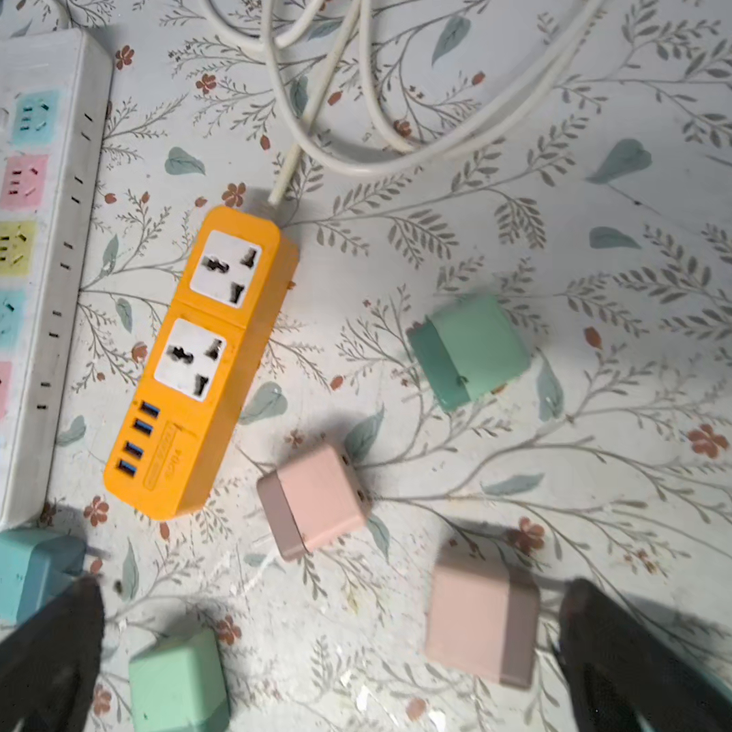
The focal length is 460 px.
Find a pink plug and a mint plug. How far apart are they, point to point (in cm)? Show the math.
Pink plug: at (482, 627), depth ≈ 19.7 cm
Mint plug: at (177, 698), depth ≈ 22.4 cm
Gap in the image plane ≈ 14.8 cm
Depth gap = 22.4 - 19.7 = 2.7 cm
Straight-line distance = sqrt(gap in the image plane^2 + depth gap^2) = sqrt(14.8^2 + 2.7^2) = 15.0 cm
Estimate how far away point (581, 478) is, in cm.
22.1
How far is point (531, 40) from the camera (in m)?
0.261
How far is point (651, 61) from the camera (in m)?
0.243
